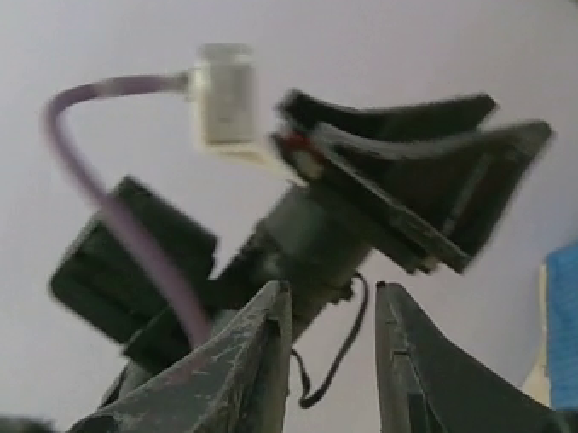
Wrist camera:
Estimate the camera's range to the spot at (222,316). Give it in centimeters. About 34.9 cm.
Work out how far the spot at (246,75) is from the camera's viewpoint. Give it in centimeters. About 30.0 cm.
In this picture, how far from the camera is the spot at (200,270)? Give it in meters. About 0.345 m.
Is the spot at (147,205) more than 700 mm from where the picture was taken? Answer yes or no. No.
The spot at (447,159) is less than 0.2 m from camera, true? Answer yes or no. No.
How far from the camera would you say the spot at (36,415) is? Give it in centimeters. About 76.9 cm.
